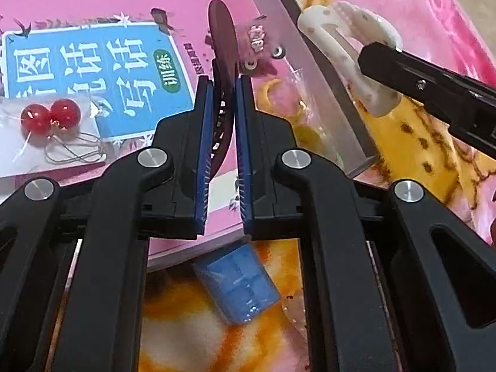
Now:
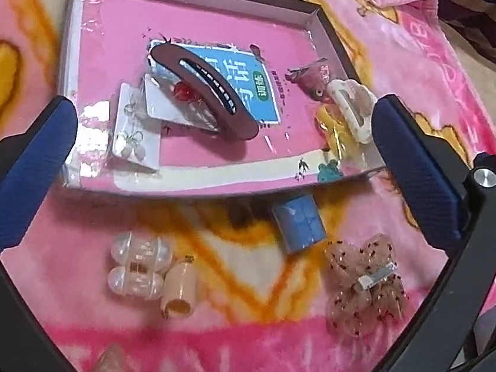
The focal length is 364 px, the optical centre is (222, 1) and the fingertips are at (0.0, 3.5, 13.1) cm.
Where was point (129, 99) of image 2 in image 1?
out of view
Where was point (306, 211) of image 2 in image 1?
[242, 269]
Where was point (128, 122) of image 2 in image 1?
out of view
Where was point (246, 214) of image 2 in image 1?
[158, 277]
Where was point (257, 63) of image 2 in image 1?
[160, 36]
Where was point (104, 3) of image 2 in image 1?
out of view
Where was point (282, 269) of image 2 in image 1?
[222, 340]
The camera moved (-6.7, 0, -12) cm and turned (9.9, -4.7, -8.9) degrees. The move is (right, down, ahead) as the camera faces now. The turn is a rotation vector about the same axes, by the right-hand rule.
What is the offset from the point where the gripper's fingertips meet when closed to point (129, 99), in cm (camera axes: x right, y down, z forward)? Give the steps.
Same point in image 1: out of view, so can't triangulate
Estimated depth ≈ 26.5 cm
Right of the camera ≈ -7.1 cm
Down from the camera ≈ 7.5 cm
From the fingertips = (right, down, depth) - fingertips = (-7.1, 7.5, 26.5) - (0.0, 3.5, 13.1) = (-7.1, 4.0, 13.4) cm
Is that point where the fingertips would close? no
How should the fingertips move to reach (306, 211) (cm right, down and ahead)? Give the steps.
Same point in image 1: (242, 269)
Lens distortion: too large to triangulate
Estimated depth ≈ 24.4 cm
Right of the camera ≈ 6.5 cm
Down from the camera ≈ 16.3 cm
From the fingertips = (right, down, depth) - fingertips = (6.5, 16.3, 24.4) - (0.0, 3.5, 13.1) = (6.5, 12.8, 11.3) cm
Is that point where the fingertips would close? no
